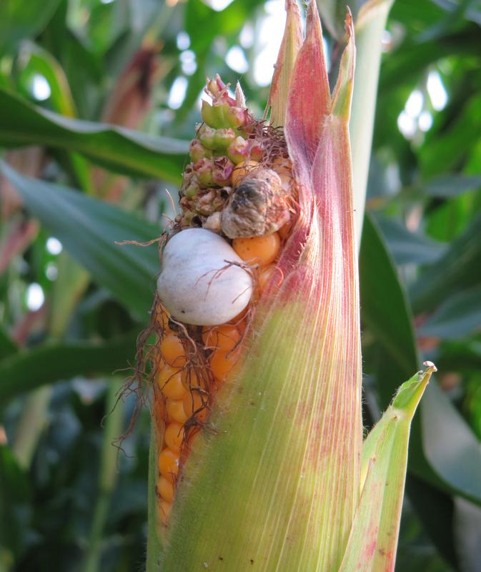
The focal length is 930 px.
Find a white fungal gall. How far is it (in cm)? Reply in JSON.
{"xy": [202, 279], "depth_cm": 24.7}
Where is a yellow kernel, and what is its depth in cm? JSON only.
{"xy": [258, 248], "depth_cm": 26.4}
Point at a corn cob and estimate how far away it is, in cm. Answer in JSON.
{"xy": [247, 262], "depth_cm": 26.2}
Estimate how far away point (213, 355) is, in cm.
26.7
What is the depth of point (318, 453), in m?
0.262
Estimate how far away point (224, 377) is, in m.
0.265
